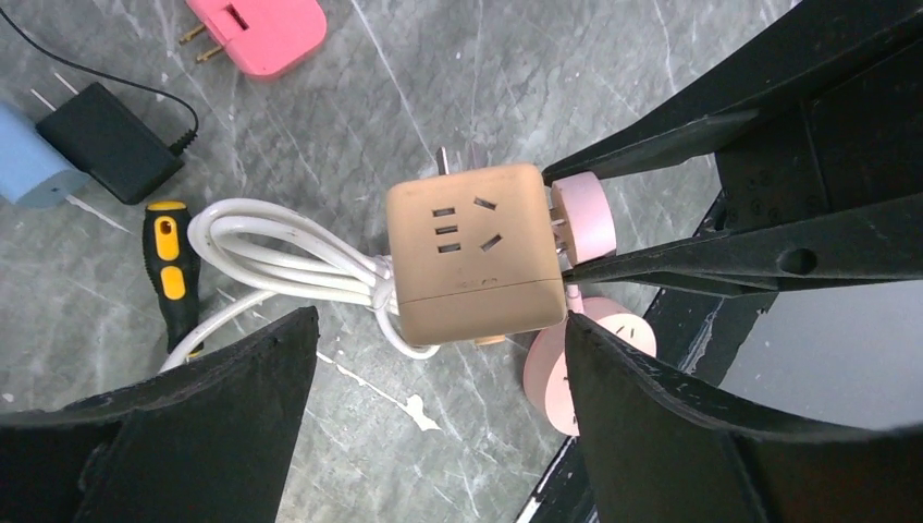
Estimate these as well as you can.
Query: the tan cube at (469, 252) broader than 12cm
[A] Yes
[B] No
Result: B
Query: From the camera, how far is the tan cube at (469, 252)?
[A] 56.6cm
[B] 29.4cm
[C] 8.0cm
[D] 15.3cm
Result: D
